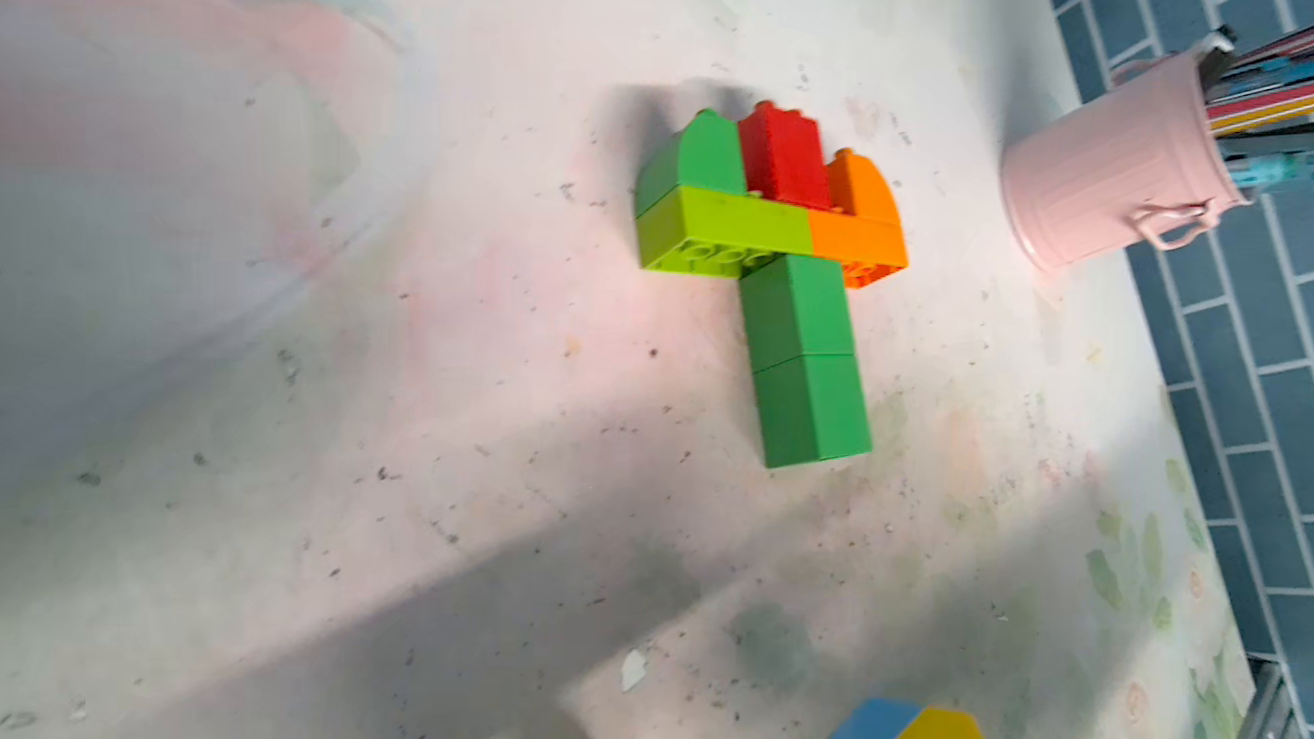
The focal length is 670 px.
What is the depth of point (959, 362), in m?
0.390
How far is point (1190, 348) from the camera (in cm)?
61.6
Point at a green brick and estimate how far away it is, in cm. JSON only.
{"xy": [792, 297], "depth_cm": 26.7}
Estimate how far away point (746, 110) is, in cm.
31.7
